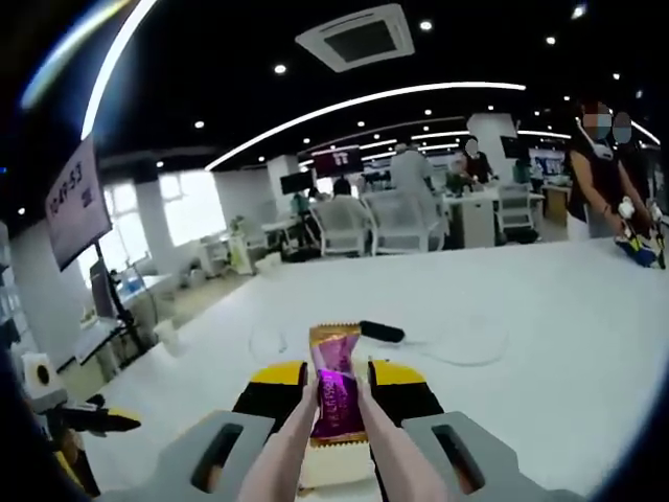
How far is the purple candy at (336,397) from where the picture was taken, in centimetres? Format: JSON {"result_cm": 8.8}
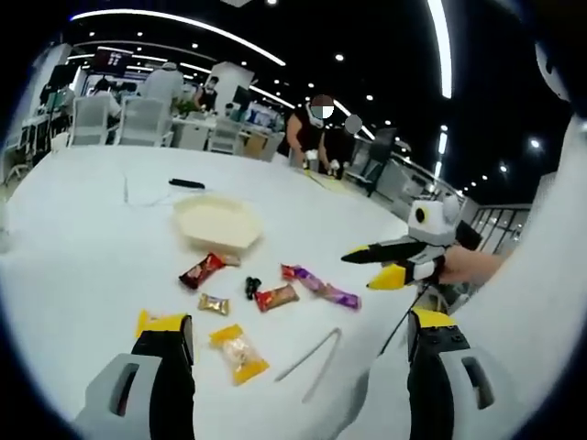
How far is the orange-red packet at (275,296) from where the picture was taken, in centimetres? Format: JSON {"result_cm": 29.8}
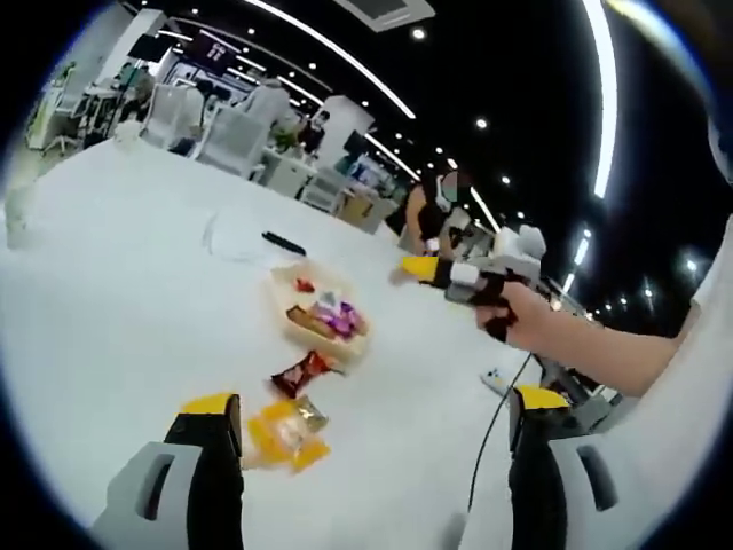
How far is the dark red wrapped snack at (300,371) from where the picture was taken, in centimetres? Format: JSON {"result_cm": 26.7}
